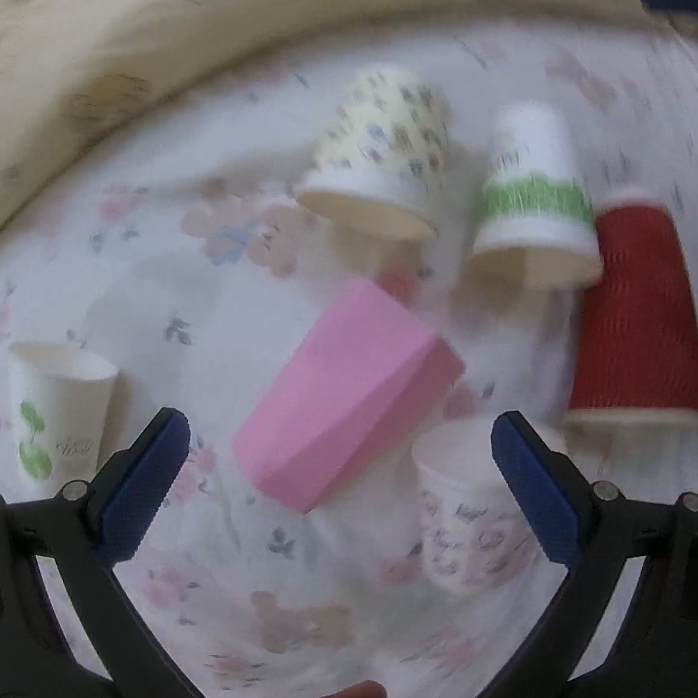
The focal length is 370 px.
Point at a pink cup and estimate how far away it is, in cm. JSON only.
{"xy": [346, 391], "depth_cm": 13.4}
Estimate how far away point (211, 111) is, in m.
0.20
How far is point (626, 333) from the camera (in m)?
0.13
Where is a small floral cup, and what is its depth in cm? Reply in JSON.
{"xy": [474, 522], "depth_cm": 11.9}
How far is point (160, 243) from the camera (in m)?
0.20
